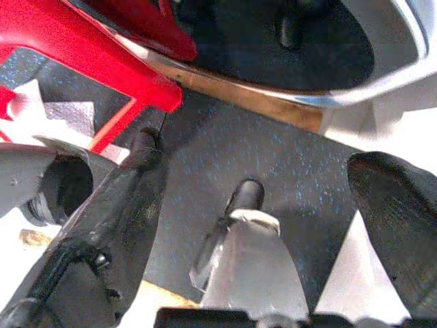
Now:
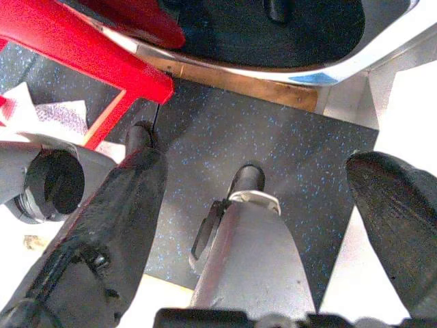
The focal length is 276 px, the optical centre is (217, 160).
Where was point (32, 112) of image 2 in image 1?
[41, 109]
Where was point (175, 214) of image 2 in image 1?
[175, 221]
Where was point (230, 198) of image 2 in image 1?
[232, 215]
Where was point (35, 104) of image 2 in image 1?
[44, 102]
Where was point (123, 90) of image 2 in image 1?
[133, 97]
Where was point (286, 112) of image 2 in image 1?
[290, 130]
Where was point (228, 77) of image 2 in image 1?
[236, 92]
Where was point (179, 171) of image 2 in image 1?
[181, 180]
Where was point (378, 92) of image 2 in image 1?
[382, 120]
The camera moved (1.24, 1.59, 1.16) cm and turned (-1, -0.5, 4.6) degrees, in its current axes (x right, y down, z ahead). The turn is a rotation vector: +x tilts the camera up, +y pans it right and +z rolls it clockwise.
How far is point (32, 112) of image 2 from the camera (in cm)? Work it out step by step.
Match in image 1: (41, 109)
Lens distortion: small
Corrected for the turn = (41, 109) rotated by (1, 0.5, -4.6) degrees = (40, 118)
Shift in x = 40 − 32 = 8 px, too small to triangulate
Depth ≈ 67.5 cm
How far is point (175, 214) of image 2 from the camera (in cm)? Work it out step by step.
Match in image 1: (175, 221)
Lens distortion: small
Corrected for the turn = (175, 221) rotated by (1, 0.5, -4.6) degrees = (182, 219)
Shift in x = 182 − 175 = 7 px, too small to triangulate
Depth ≈ 64.0 cm
